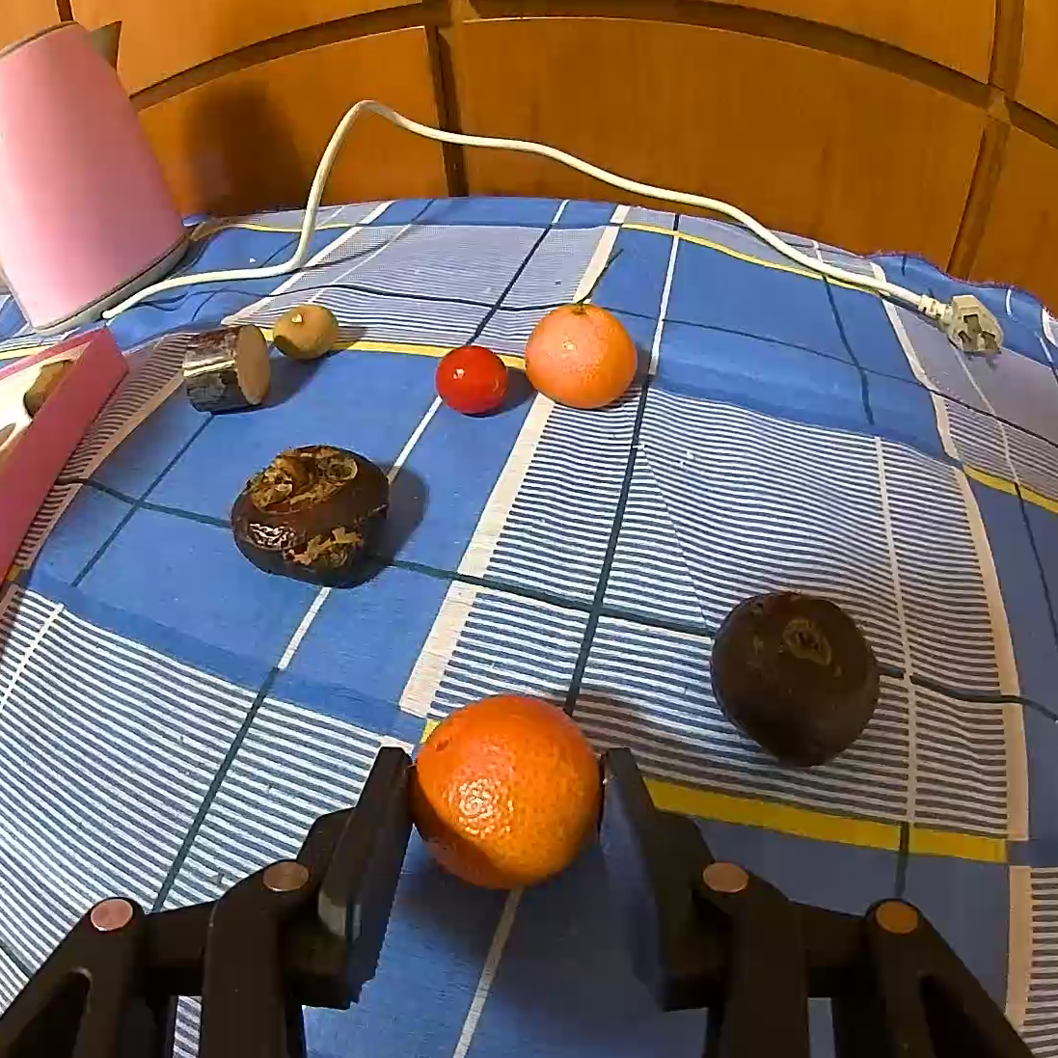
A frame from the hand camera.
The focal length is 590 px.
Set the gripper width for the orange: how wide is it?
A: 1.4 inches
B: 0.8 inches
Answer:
A
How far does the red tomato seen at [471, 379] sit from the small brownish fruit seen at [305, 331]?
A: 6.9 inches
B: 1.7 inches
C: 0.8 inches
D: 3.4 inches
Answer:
D
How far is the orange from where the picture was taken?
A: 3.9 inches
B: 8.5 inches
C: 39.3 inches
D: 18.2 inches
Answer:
A
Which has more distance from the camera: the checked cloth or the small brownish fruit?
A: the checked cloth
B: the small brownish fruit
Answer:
B
